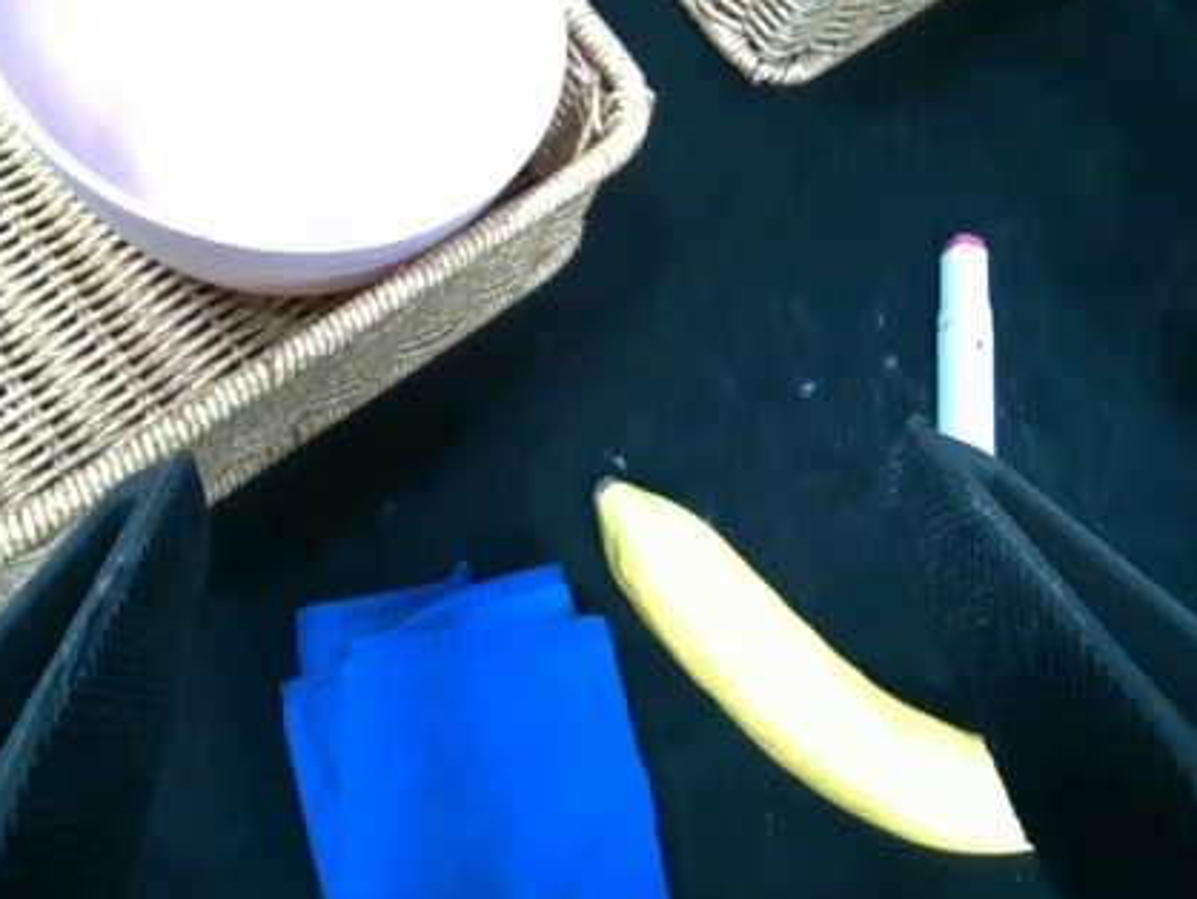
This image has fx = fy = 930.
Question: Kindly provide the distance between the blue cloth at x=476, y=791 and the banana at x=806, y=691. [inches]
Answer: 4.0 in

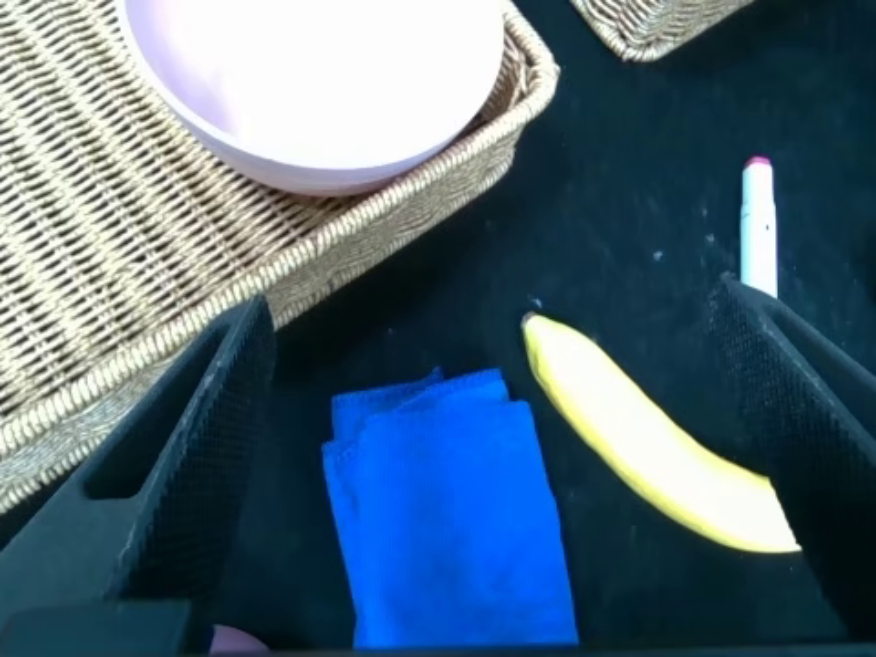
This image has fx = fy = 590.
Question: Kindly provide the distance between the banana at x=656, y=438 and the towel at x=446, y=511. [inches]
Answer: 4.1 in

